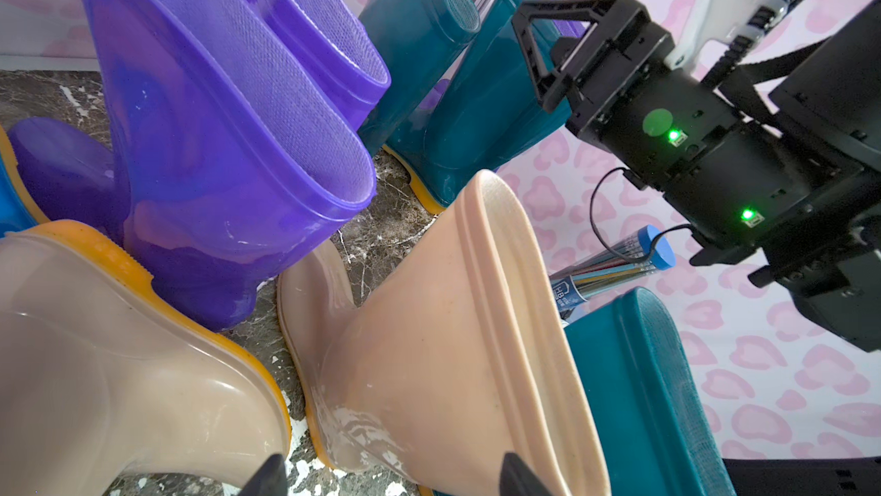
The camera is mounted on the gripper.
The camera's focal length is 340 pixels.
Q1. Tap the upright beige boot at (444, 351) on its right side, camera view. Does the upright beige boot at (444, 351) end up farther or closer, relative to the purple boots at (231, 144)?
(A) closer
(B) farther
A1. A

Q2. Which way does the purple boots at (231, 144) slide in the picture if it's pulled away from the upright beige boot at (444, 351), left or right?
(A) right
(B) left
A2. B

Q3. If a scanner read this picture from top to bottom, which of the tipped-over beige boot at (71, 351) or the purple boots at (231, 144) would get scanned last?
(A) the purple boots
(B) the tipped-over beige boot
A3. B

